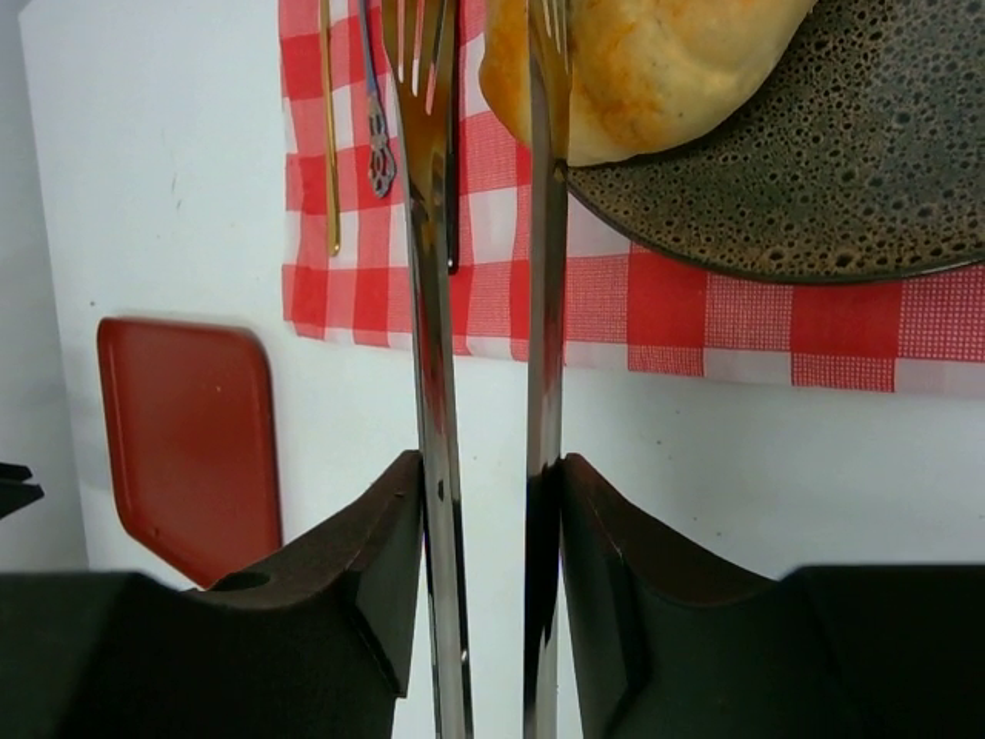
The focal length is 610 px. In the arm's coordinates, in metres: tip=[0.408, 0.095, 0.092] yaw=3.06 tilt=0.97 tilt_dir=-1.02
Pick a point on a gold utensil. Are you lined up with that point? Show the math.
Gold utensil: pixel (425, 188)
Where the gripper would land if lowered straight down: (671, 408)
Gap right in the image ≈ -0.008 m
Gap up in the image ≈ 0.066 m
Image right, in the arm's axes = (cos(yaw), sin(yaw)) = (cos(3.06), sin(3.06)) = (-0.997, 0.082)
Image up, in the arm's axes = (-sin(yaw), cos(yaw)) = (-0.082, -0.997)
Move = gap right × image right + gap up × image up = -0.008 × (-0.997, 0.082) + 0.066 × (-0.082, -0.997) = (0.003, -0.066) m
Goal = tip + move = (0.408, 0.095) + (0.003, -0.066) = (0.411, 0.029) m
Length of the move = √(0.003² + (-0.066)²) = 0.066 m
Lined up (within 0.02 m)? 0.066 ≥ 0.02, so no
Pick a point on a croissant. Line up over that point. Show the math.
Croissant: pixel (665, 68)
Where the gripper would land if lowered straight down: (671, 408)
Gap right in the image ≈ 0.024 m
Gap up in the image ≈ 0.098 m
Image right, in the arm's axes = (cos(yaw), sin(yaw)) = (cos(3.06), sin(3.06)) = (-0.997, 0.082)
Image up, in the arm's axes = (-sin(yaw), cos(yaw)) = (-0.082, -0.997)
Move = gap right × image right + gap up × image up = 0.024 × (-0.997, 0.082) + 0.098 × (-0.082, -0.997) = (-0.032, -0.096) m
Goal = tip + move = (0.408, 0.095) + (-0.032, -0.096) = (0.376, -0.001) m
Length of the move = √((-0.032)² + (-0.096)²) = 0.101 m
Lined up before the move (within 0.02 m)? 0.101 ≥ 0.02, so no
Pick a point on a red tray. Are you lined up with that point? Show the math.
Red tray: pixel (186, 385)
Where the gripper would land if lowered straight down: (671, 408)
Gap right in the image ≈ -0.419 m
Gap up in the image ≈ -0.027 m (measured in the arm's xy plane; from this camera angle, the point appears above the landing spot)
Image right, in the arm's axes = (cos(yaw), sin(yaw)) = (cos(3.06), sin(3.06)) = (-0.997, 0.082)
Image up, in the arm's axes = (-sin(yaw), cos(yaw)) = (-0.082, -0.997)
Move = gap right × image right + gap up × image up = -0.419 × (-0.997, 0.082) + (-0.027) × (-0.082, -0.997) = (0.420, -0.007) m
Goal = tip + move = (0.408, 0.095) + (0.420, -0.007) = (0.828, 0.088) m
Length of the move = √(0.420² + (-0.007)²) = 0.420 m
Lined up (within 0.02 m)? 0.420 ≥ 0.02, so no
